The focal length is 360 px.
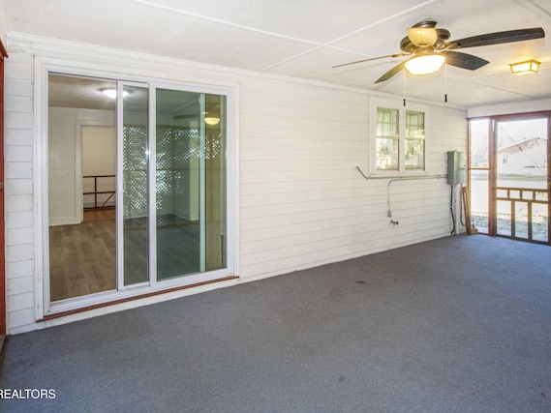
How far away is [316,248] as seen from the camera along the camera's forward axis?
5063 millimetres

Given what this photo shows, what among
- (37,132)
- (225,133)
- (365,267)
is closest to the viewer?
(37,132)

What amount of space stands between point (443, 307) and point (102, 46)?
13.6ft

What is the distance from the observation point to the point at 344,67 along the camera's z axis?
413 centimetres

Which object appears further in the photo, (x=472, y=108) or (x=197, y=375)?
(x=472, y=108)

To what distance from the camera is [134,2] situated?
8.22 feet

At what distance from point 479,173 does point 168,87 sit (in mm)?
6225

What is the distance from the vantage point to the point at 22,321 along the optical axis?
3.13 meters

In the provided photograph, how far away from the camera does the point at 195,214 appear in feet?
13.5

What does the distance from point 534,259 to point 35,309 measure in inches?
249

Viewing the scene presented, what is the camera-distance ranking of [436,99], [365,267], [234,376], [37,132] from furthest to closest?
[436,99] → [365,267] → [37,132] → [234,376]

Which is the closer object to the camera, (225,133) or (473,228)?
(225,133)

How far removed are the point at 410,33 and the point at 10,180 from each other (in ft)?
11.2

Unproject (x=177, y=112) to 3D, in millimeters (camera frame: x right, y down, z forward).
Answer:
(-1044, -1003, 3892)

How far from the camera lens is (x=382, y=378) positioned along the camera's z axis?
96.7 inches

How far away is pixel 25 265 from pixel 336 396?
108 inches

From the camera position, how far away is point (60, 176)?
7.93 meters

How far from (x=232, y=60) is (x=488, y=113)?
5.43 metres

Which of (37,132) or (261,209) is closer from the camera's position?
(37,132)

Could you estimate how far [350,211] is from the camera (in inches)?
213

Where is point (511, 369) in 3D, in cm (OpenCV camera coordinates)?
(167, 116, 256)

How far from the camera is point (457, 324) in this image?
3262 mm

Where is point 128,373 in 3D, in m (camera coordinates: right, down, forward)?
(-1.02, 1.16, 2.53)
